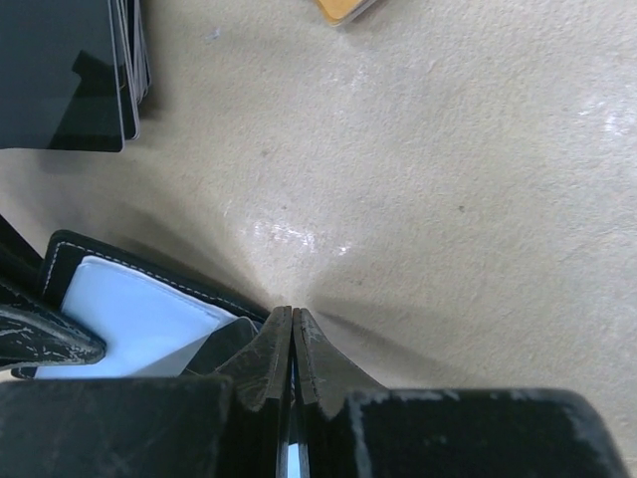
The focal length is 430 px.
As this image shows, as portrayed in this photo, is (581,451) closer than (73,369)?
Yes

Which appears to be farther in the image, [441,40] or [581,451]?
[441,40]

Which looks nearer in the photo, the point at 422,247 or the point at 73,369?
the point at 422,247

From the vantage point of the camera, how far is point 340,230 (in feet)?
0.490

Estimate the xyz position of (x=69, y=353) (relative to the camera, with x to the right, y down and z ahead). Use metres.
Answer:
(-0.098, 0.045, 0.164)

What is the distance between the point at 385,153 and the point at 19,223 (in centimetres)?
19.0

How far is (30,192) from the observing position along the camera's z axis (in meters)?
0.204

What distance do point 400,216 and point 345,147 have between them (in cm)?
2.8

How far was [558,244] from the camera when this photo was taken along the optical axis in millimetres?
126

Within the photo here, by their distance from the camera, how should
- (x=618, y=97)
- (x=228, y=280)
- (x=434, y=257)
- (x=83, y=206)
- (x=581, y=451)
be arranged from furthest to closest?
(x=83, y=206) → (x=228, y=280) → (x=434, y=257) → (x=618, y=97) → (x=581, y=451)

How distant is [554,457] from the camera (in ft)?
0.100

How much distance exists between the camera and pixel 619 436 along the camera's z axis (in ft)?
0.435

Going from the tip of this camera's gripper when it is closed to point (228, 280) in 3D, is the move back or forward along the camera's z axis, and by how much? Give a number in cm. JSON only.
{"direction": "forward", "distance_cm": 2.5}

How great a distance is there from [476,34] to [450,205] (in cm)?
4.8

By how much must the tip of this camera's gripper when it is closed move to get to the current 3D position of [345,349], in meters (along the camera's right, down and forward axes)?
(0.019, 0.012, 0.012)

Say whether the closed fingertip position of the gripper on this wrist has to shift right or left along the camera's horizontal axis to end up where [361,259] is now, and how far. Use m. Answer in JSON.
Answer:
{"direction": "right", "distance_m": 0.023}

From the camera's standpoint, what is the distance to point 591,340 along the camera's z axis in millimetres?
129

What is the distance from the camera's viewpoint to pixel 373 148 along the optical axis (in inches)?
5.45

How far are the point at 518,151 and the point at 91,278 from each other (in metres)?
0.144

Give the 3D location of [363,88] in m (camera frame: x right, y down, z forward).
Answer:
(0.014, -0.047, 0.135)

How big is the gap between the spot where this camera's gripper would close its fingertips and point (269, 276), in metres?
0.024

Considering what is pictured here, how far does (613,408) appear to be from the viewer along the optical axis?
131 mm

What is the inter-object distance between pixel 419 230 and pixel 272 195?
0.053 m

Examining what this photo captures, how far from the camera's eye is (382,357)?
155 millimetres

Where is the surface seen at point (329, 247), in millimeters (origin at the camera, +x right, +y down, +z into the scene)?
(4, 3, 153)

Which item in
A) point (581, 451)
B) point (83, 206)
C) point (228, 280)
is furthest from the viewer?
point (83, 206)

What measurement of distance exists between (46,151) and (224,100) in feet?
0.330
